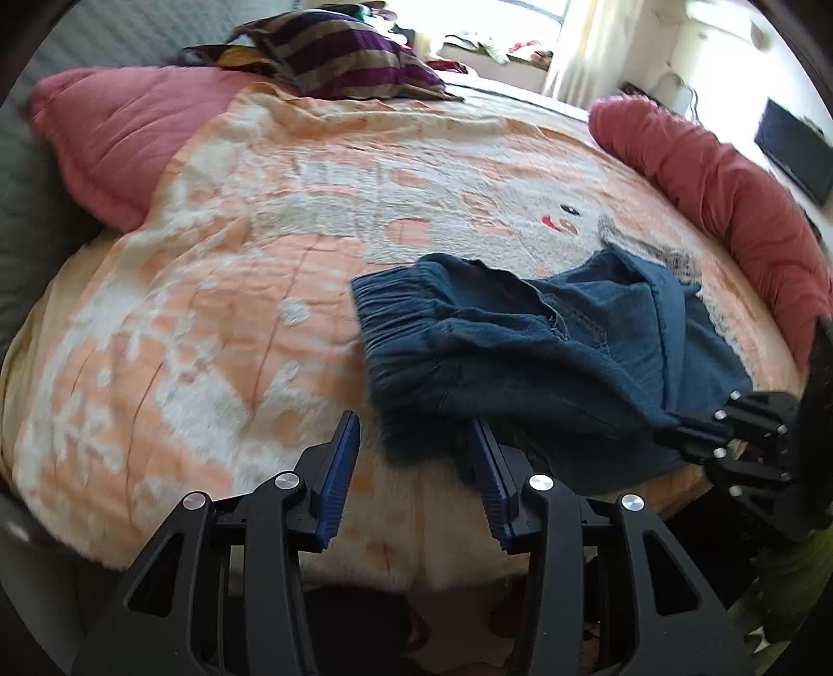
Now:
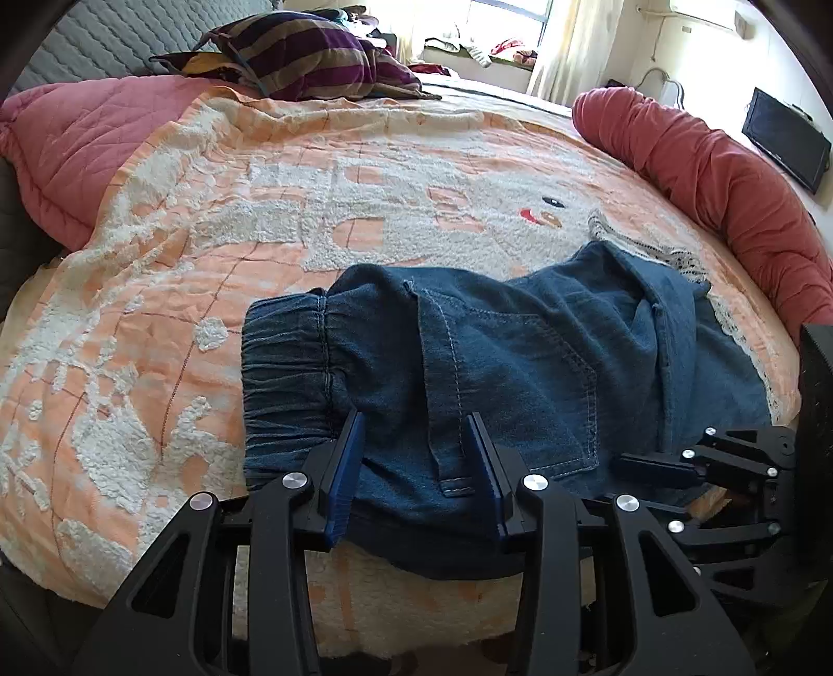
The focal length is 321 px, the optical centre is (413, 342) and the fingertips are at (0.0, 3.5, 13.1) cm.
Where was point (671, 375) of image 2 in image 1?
[665, 364]
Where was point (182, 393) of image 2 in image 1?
[273, 360]
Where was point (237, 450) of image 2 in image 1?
[329, 403]
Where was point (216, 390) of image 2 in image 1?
[306, 356]
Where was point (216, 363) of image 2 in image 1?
[303, 334]
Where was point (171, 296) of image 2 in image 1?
[248, 277]
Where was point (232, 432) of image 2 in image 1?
[324, 389]
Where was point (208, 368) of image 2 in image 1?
[296, 339]
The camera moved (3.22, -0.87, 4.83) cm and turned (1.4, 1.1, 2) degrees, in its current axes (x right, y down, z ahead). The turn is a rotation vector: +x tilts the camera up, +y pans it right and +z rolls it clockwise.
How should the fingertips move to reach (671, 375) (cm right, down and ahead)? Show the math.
In image 1: (665, 364)
Lens distortion: too large to triangulate
Estimated depth ≈ 17.3 cm
Right of the camera ≈ 18.5 cm
Down from the camera ≈ 2.4 cm
Offset = (right, down, depth) − fingertips = (18.5, 2.4, 17.3) − (0.0, 3.5, 13.1) = (18.5, -1.1, 4.2) cm
If I closed now, would that point be between the fingertips? no
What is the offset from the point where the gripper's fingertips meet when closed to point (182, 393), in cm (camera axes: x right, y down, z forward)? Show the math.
In image 1: (273, 360)
Lens distortion: too large to triangulate
Estimated depth ≈ 13.7 cm
Right of the camera ≈ -12.3 cm
Down from the camera ≈ 2.7 cm
Offset = (right, down, depth) − fingertips = (-12.3, 2.7, 13.7) − (0.0, 3.5, 13.1) = (-12.3, -0.8, 0.6) cm
If I closed now, would that point be between the fingertips? no
